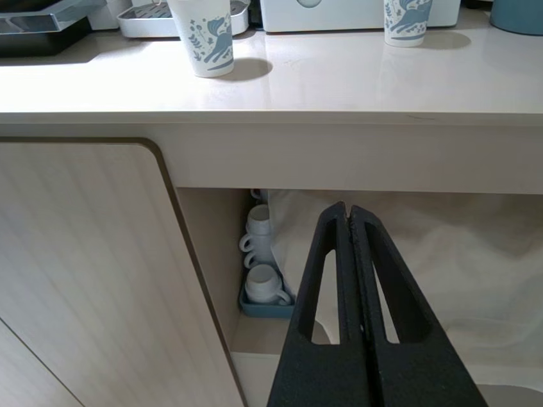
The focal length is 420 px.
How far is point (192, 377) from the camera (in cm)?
83.8
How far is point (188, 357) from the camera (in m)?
0.787
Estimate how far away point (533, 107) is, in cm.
42.0
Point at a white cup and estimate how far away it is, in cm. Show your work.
Position in the image: (406, 31)
Edges: (384, 23), (426, 23)
Apparent size = 426 - 384 = 42 px
Actual size ≈ 5.4 cm
Depth = focal length · actual size / apparent size = 420 · 5.4 / 42 = 54.0 cm
